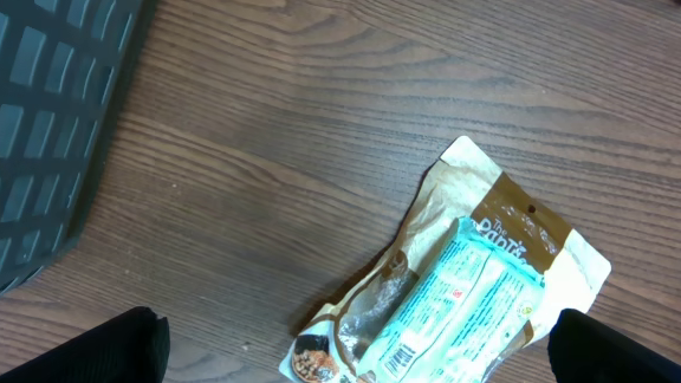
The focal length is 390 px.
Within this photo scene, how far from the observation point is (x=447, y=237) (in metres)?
0.27

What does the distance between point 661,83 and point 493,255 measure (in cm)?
20.2

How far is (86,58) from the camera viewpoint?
0.22 metres

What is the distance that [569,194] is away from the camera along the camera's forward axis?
0.30m

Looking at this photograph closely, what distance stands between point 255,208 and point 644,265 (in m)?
0.32

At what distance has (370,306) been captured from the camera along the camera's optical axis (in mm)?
272

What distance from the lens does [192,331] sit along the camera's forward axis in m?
0.30

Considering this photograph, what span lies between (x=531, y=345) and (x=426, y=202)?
0.491ft

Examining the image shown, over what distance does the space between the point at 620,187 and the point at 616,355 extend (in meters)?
0.29

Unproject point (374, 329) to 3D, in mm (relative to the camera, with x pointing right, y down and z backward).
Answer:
(23, 96, -265)

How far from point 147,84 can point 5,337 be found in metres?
0.23

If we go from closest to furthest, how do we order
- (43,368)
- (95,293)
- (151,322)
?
1. (43,368)
2. (151,322)
3. (95,293)

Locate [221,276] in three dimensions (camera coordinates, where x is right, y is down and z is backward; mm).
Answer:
(-94, 67, -303)

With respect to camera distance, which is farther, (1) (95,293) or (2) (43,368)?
(1) (95,293)

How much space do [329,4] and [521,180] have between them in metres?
0.20

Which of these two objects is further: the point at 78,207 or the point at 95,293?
the point at 95,293

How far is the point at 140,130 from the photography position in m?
0.30

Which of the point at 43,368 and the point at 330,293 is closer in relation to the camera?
the point at 43,368

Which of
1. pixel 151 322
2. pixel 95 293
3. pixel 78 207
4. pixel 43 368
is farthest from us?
pixel 95 293

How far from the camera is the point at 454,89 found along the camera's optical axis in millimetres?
295

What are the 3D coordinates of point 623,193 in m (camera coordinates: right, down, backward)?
(0.226, 0.001, -0.300)

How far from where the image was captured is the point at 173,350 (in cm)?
30.6

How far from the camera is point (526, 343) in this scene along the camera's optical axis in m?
0.28
